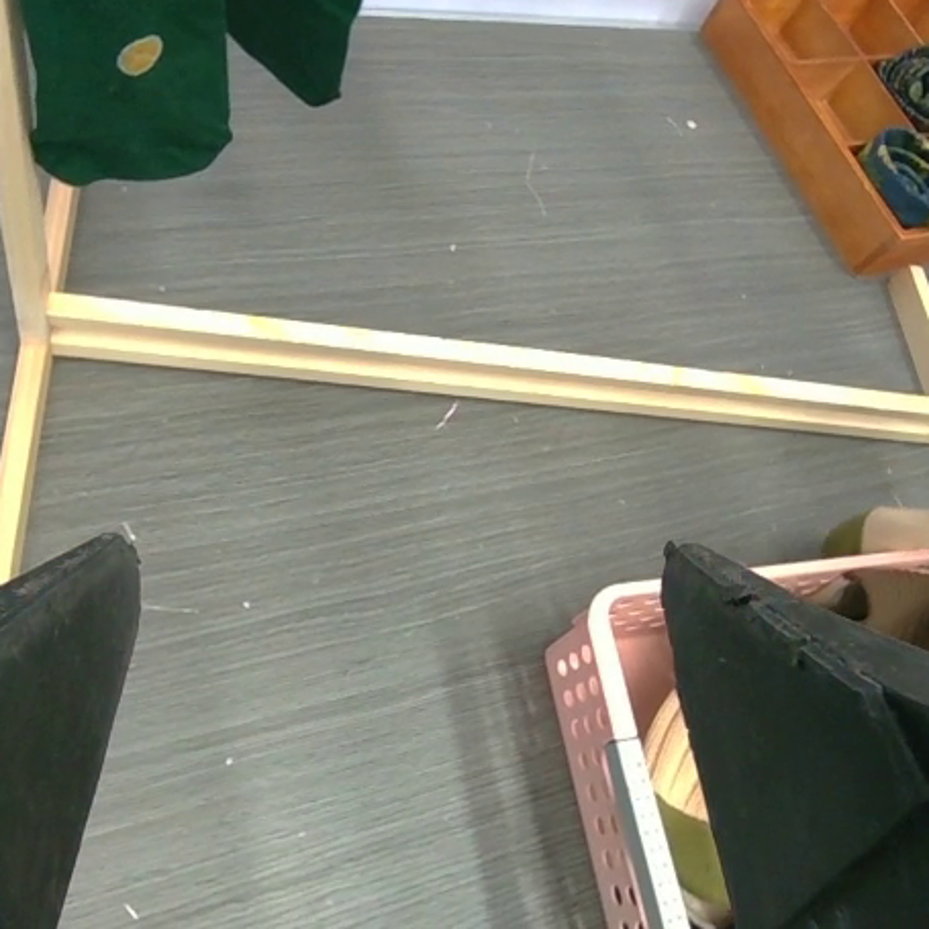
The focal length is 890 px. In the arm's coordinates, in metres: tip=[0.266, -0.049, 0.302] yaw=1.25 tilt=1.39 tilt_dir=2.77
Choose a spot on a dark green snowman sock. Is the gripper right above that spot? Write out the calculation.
Dark green snowman sock: at (121, 5)
Spot straight below the gripper: (236, 790)
Gap right in the picture ≈ -0.079 m
Gap up in the picture ≈ 0.213 m
Picture right, in the arm's axes = (cos(yaw), sin(yaw)) = (cos(1.25), sin(1.25)) = (0.315, 0.949)
Picture up, in the arm's axes = (-sin(yaw), cos(yaw)) = (-0.949, 0.315)
Move = gap right × picture right + gap up × picture up = -0.079 × (0.315, 0.949) + 0.213 × (-0.949, 0.315) = (-0.227, -0.008) m
New position = tip + move = (0.266, -0.049) + (-0.227, -0.008) = (0.039, -0.057) m
Distance to move = √((-0.227)² + (-0.008)²) = 0.227 m
Lined up (within 0.02 m)? 0.227 ≥ 0.02, so no
